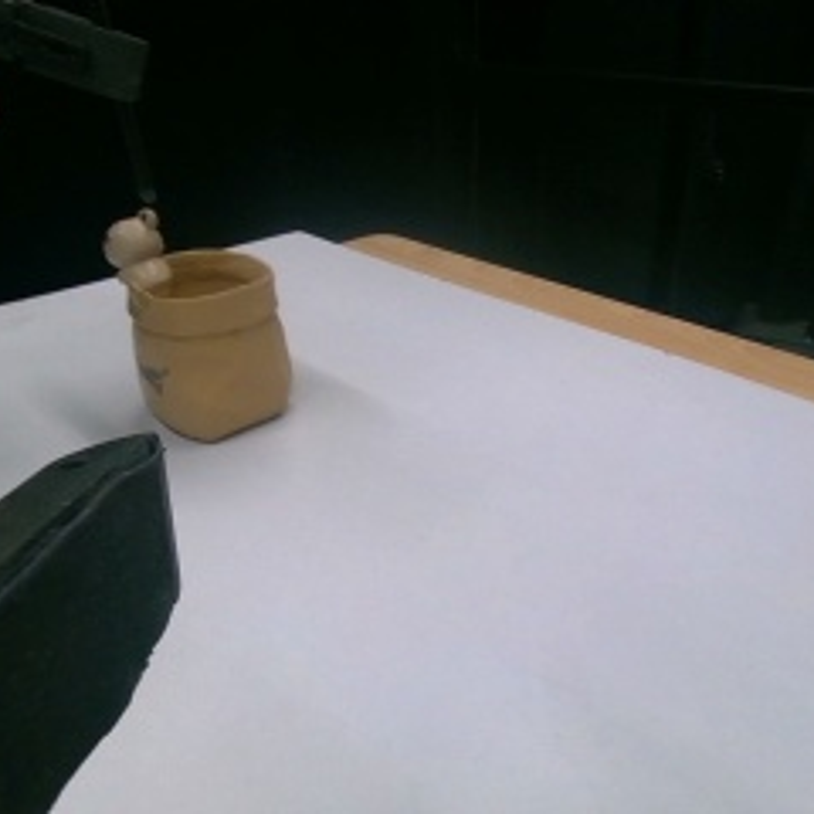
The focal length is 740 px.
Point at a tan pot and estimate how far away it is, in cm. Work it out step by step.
Pixel: (211, 354)
Edges: (138, 357), (282, 329)
Apparent size = sqrt((282 - 138)**2 + (357 - 329)**2) = 147 px
Real size ~ 7.0 cm
Distance = focal length * real size / apparent size = 740 * 7.0 / 147 = 35.2 cm
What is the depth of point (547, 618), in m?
0.27
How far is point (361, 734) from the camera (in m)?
0.22
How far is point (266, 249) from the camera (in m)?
0.66
